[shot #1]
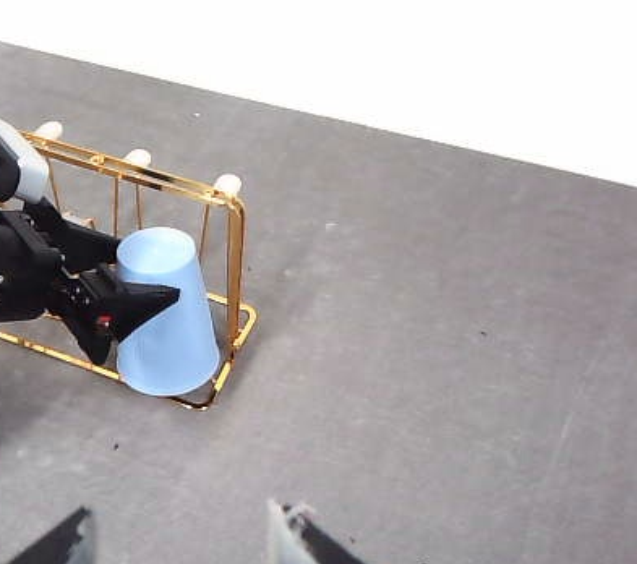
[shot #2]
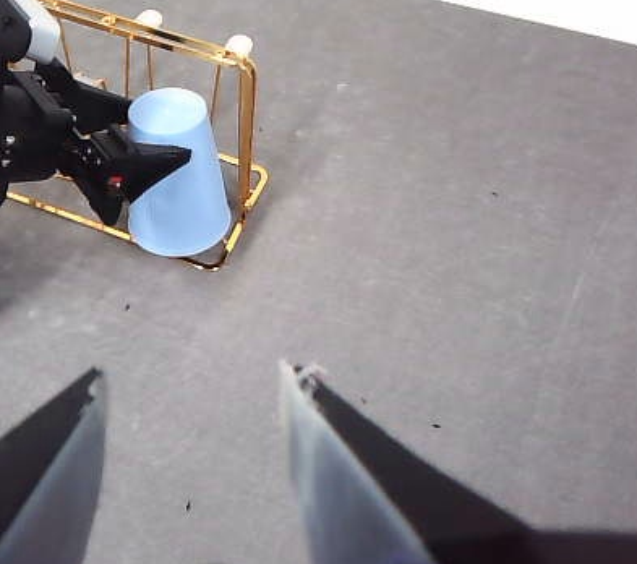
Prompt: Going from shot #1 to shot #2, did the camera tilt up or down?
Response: down

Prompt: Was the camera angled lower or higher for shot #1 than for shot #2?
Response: higher

